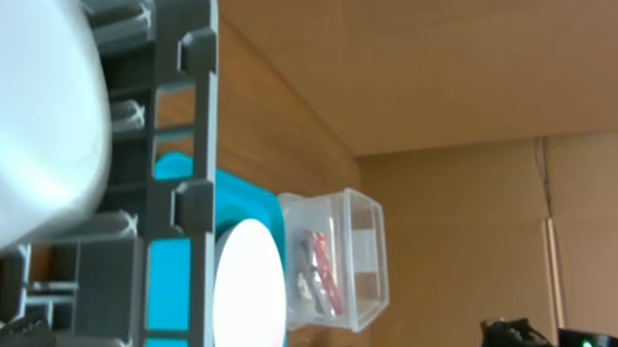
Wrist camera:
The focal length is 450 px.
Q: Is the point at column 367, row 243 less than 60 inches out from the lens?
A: yes
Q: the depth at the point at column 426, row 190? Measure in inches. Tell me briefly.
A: I'd say 49.2 inches.
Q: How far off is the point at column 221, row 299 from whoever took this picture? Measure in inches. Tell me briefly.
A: The depth is 16.8 inches.
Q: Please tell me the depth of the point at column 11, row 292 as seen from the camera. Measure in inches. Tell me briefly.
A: That's 8.2 inches.
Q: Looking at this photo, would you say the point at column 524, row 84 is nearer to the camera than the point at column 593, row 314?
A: yes
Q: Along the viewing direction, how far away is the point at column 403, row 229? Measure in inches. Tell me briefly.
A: About 49.3 inches.
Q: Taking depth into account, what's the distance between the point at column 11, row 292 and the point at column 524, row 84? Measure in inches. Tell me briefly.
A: My estimate is 29.4 inches.
